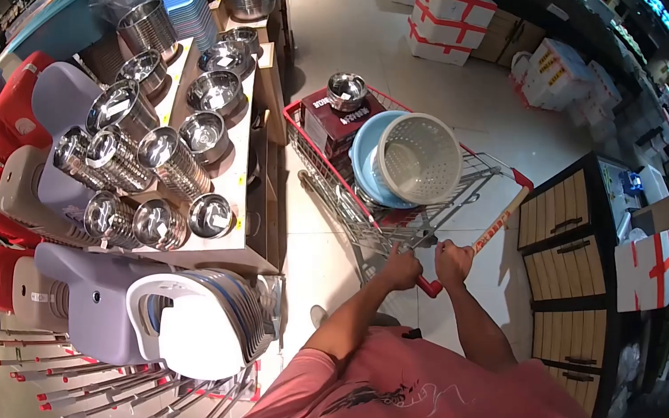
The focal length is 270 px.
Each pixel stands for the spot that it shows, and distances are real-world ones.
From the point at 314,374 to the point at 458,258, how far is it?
0.43 meters

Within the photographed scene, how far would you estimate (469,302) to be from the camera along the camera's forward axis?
502 millimetres

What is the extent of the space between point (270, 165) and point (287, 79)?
0.78 m

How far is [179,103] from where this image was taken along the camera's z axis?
2.453 ft

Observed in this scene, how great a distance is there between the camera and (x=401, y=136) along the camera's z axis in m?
0.88

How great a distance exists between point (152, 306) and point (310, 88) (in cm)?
184.9

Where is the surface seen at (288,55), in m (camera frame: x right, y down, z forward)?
(-0.328, -1.194, 1.850)

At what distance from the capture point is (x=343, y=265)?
1480mm

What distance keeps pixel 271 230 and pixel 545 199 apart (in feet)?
5.57

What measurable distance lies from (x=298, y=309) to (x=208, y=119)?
1099mm

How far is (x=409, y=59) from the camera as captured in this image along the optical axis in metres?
2.09

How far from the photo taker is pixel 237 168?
2.601 ft

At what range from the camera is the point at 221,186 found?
2.540 feet

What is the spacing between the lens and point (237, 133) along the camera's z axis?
83.2 centimetres

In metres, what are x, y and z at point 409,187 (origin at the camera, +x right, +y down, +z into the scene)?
(0.266, -0.079, 0.953)

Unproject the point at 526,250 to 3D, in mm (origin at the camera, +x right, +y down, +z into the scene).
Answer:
(1321, 253, 1516)

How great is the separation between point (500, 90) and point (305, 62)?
1.81 m

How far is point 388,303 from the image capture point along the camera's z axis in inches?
56.93

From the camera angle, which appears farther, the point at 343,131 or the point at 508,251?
the point at 508,251
